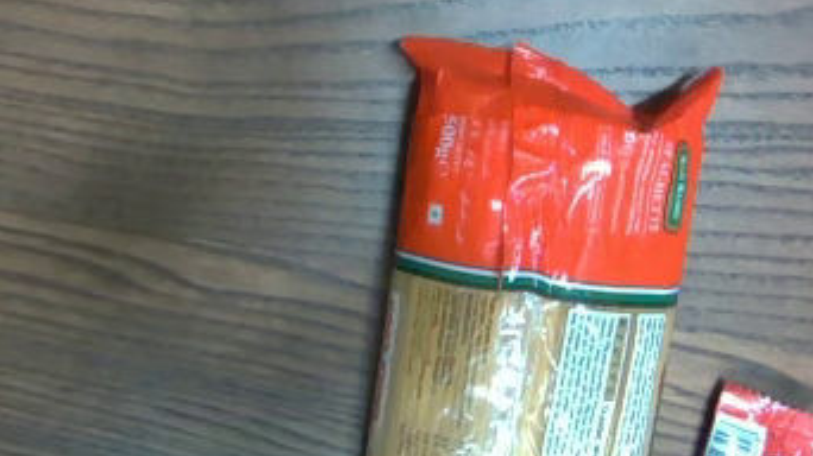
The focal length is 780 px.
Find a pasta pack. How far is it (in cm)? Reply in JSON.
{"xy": [536, 371], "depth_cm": 21.2}
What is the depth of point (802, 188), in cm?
24.0
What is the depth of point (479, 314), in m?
0.213
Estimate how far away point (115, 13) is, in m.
0.239
